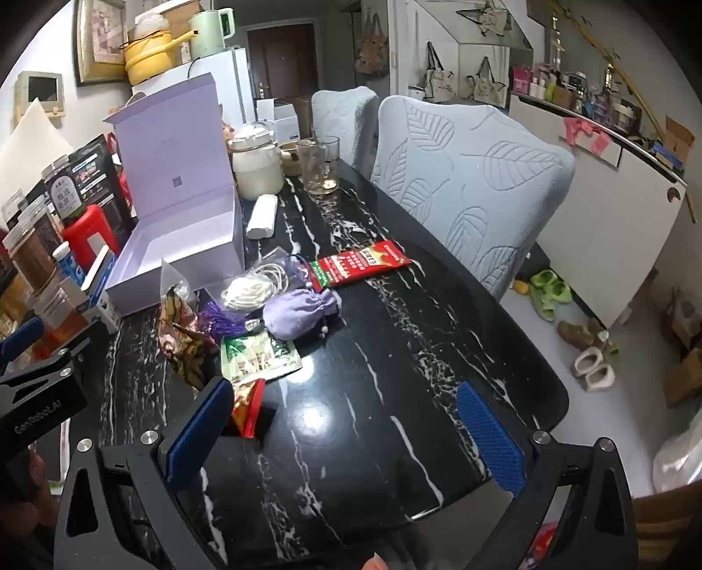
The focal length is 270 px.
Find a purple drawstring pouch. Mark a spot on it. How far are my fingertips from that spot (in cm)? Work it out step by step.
Where the fingertips would meet: at (347, 373), depth ≈ 12.9 cm
Purple drawstring pouch: at (291, 313), depth ≈ 26.3 cm
Forward = object depth - fingertip depth = 26.3 - 12.9 = 13.4 cm
Right of the fingertips ≈ -5.5 cm
Down from the fingertips ≈ -2.2 cm
Straight-line distance = sqrt(forward^2 + right^2 + down^2) = sqrt(13.4^2 + (-5.5)^2 + (-2.2)^2) = 14.7 cm
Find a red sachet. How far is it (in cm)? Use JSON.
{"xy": [384, 256], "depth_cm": 35.5}
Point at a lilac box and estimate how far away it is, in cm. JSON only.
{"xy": [169, 133], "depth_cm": 35.7}
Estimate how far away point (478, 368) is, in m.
0.24
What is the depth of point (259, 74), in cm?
263.9
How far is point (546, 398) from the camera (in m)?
0.21
